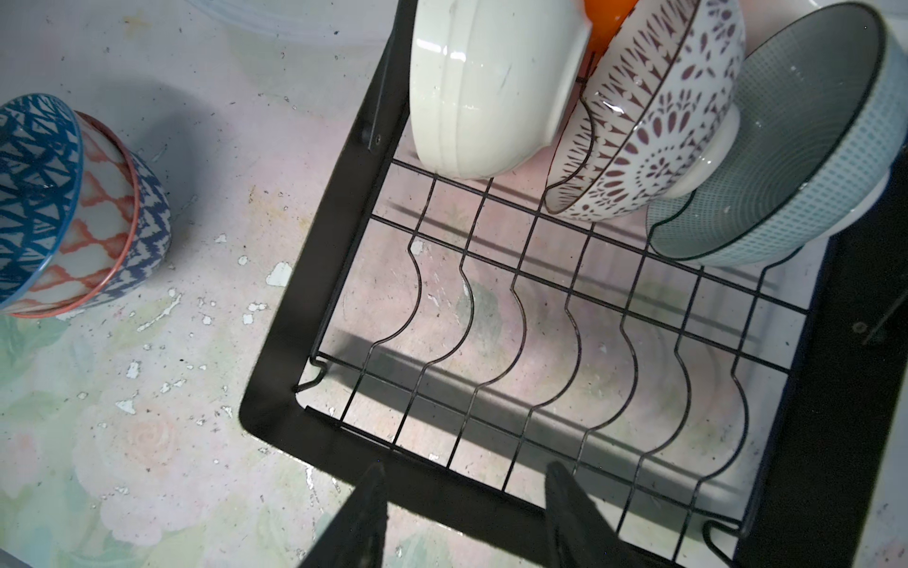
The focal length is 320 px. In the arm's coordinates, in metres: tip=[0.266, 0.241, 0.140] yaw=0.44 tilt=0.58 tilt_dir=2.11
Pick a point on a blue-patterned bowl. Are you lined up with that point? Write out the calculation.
Blue-patterned bowl: at (821, 101)
Where the gripper would land: (471, 397)
Gap right in the image ~ 0.161 m
Gap up in the image ~ 0.141 m
Image right, in the arm's axes = (cos(yaw), sin(yaw)) = (cos(0.44), sin(0.44)) = (0.905, 0.426)
Image up, in the arm's axes = (-sin(yaw), cos(yaw)) = (-0.426, 0.905)
Move = gap right * image right + gap up * image up = 0.161 * (0.905, 0.426) + 0.141 * (-0.426, 0.905) = (0.086, 0.196) m
Target = tip + move = (0.266, 0.241) + (0.086, 0.196) = (0.352, 0.437) m
Distance to move = sqrt(0.086**2 + 0.196**2) = 0.214 m
Lined up (within 0.02 m)? 0.214 >= 0.02, so no
